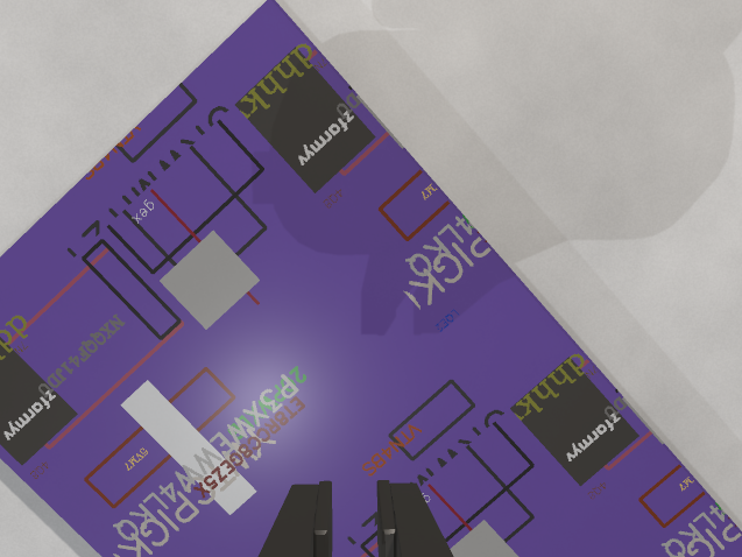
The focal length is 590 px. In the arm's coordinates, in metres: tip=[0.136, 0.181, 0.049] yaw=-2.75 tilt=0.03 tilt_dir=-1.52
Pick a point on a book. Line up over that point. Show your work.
Book: at (309, 359)
Where the gripper would land: (351, 393)
Offset right in the picture ≈ -0.013 m
Offset up in the picture ≈ 0.012 m
Picture right, in the arm's axes = (cos(yaw), sin(yaw)) = (cos(-2.75), sin(-2.75)) = (-0.924, -0.382)
Picture up, in the arm's axes = (-sin(yaw), cos(yaw)) = (0.382, -0.924)
Move = offset right · picture right + offset up · picture up = -0.013 · (-0.924, -0.382) + 0.012 · (0.382, -0.924) = (0.017, -0.006) m
Target = tip + move = (0.136, 0.181) + (0.017, -0.006) = (0.153, 0.175) m
Length of the move = √(0.017² + (-0.006)²) = 0.018 m
Lined up before the move (within 0.02 m)? 0.018 < 0.02, so yes
